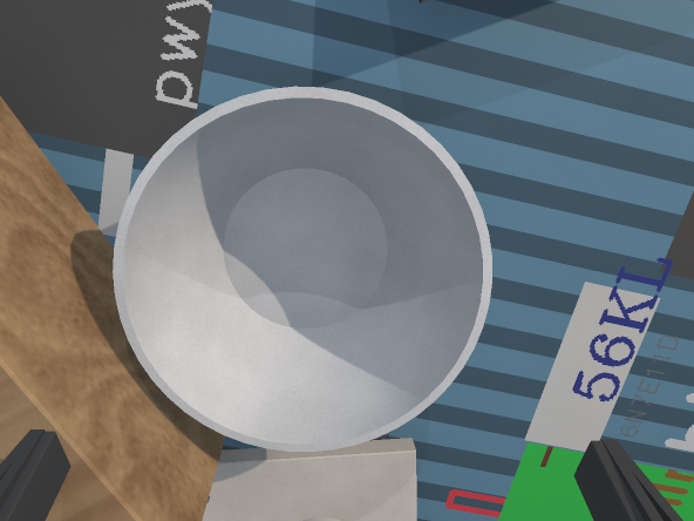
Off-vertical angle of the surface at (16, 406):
90 deg
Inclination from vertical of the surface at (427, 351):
20 deg
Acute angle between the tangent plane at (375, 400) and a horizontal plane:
72 deg
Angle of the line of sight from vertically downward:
14 deg
